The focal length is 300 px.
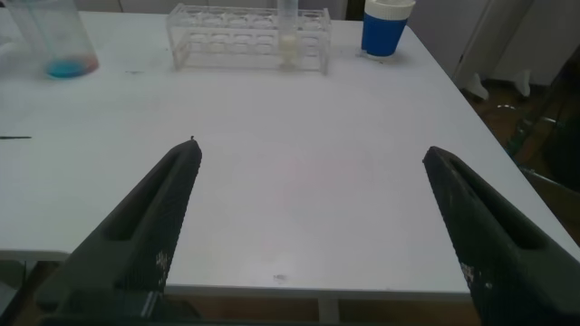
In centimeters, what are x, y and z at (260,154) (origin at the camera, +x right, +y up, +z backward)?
(-3.0, 1.3, -32.9)

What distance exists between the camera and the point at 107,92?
409 mm

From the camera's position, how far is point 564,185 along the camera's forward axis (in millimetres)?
1204

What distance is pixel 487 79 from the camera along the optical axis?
5.981ft

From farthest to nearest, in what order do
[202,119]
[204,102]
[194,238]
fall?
[204,102]
[202,119]
[194,238]

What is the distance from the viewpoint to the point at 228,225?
0.860 feet

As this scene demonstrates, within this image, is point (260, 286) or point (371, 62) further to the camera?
point (371, 62)

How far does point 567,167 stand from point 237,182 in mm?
1499

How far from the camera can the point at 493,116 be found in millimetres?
1589

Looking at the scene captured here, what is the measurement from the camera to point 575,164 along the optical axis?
117.4 cm

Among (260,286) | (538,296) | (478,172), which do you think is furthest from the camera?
(478,172)

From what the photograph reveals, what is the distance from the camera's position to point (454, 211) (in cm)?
9.9

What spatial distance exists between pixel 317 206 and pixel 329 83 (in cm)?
23.2

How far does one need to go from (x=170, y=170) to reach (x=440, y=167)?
0.097m

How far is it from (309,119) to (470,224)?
301 millimetres

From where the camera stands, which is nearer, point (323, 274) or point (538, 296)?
point (538, 296)

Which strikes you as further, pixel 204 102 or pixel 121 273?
pixel 204 102

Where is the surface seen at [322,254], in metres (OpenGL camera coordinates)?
(0.029, -0.073, -0.244)

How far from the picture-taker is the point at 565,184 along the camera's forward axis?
3.988ft

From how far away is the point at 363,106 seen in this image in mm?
402

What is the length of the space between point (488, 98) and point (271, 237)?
1931 millimetres

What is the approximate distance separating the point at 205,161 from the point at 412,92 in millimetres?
314

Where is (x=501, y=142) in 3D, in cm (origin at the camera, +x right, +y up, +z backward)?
(105.8, 11.7, -144.1)
